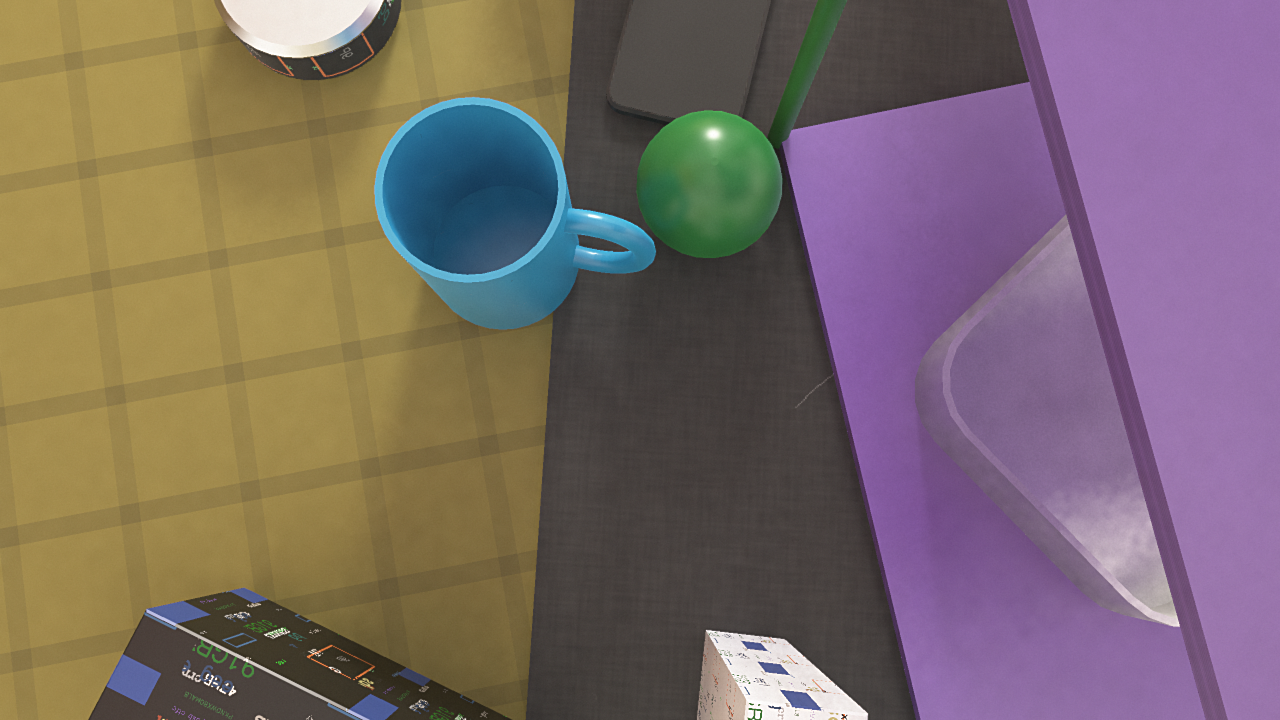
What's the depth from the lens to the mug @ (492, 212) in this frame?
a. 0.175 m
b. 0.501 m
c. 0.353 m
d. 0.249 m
b
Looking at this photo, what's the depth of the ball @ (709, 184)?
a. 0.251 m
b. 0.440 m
b
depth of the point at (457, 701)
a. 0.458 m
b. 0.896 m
a
